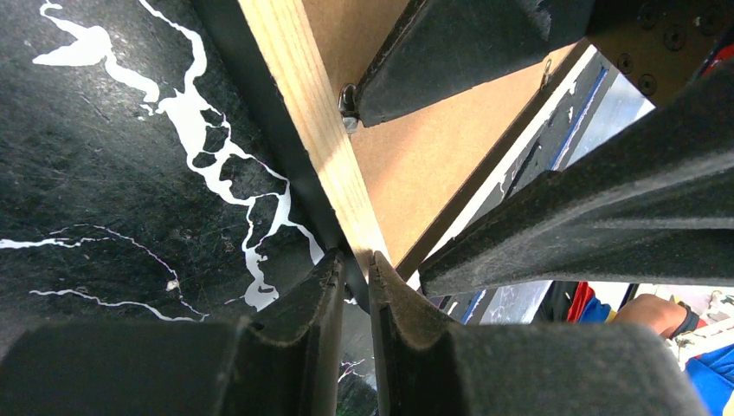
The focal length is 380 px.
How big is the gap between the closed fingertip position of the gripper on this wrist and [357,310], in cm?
6.0

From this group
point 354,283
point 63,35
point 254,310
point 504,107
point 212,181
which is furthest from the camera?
point 504,107

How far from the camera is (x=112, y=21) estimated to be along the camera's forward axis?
7.5 cm

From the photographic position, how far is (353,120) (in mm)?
124

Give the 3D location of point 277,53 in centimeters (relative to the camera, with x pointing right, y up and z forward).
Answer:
(-1.9, 3.6, 8.4)

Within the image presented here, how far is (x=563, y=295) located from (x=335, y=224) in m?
1.087

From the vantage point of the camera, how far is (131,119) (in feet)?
0.277

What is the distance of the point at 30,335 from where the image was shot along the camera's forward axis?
1.30 inches

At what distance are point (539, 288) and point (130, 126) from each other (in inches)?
28.96

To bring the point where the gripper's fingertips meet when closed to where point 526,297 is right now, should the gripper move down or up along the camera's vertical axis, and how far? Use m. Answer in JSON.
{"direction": "down", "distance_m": 0.124}

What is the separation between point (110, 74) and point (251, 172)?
4.5 cm

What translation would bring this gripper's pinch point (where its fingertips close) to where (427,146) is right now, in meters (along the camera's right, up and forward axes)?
(0.033, 0.048, 0.024)

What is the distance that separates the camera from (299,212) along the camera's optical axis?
13.7cm

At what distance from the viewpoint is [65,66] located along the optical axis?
7.2 centimetres

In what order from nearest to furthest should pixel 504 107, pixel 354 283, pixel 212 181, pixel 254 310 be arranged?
pixel 212 181, pixel 254 310, pixel 354 283, pixel 504 107

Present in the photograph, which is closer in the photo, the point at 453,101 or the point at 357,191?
the point at 357,191

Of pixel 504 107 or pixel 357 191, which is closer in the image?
pixel 357 191

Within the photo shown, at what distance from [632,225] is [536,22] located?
0.229 feet

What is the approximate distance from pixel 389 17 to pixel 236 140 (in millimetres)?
62

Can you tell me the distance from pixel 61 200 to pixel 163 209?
22mm

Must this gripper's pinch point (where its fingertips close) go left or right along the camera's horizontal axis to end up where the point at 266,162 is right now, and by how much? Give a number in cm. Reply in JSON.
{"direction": "left", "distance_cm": 2.7}

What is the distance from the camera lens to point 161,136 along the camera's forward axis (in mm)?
91

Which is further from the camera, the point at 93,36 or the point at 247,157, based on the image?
the point at 247,157

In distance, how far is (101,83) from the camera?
0.078m

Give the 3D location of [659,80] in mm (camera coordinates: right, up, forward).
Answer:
(84, 37, 103)

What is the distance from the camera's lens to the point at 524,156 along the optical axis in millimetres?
318

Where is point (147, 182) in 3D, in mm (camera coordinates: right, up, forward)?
(-53, 7, 92)
